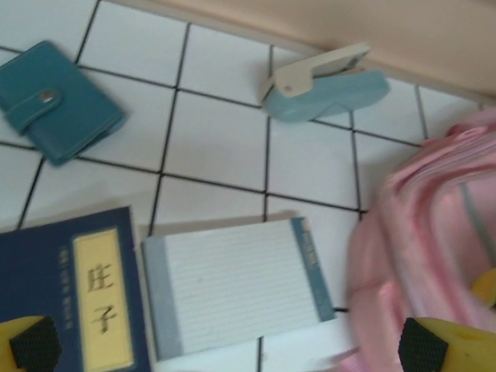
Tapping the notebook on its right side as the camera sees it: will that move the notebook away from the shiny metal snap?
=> no
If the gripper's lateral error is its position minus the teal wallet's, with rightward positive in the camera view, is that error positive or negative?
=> positive
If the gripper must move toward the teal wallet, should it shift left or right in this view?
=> left
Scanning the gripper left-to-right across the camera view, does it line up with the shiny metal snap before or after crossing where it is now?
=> before
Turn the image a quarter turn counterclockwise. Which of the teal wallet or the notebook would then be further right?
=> the notebook
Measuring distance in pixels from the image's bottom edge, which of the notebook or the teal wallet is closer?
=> the notebook
